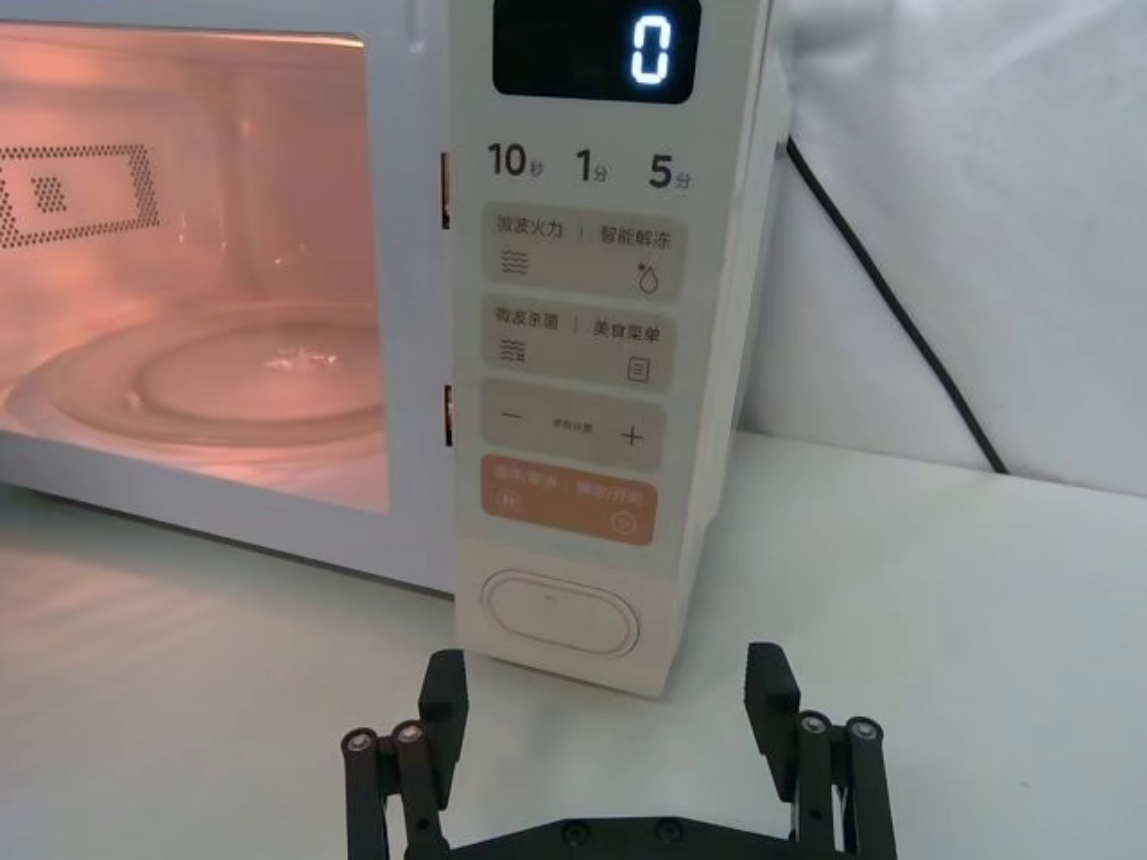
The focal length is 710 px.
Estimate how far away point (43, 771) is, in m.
0.23
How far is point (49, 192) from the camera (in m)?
0.44
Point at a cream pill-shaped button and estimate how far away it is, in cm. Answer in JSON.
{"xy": [560, 619], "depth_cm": 25.2}
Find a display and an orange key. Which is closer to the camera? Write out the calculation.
Display: at (595, 47), depth ≈ 17.6 cm
Orange key: at (569, 507), depth ≈ 23.1 cm
Comparison: 17.6 < 23.1
Closer: display
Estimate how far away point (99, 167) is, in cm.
46.5
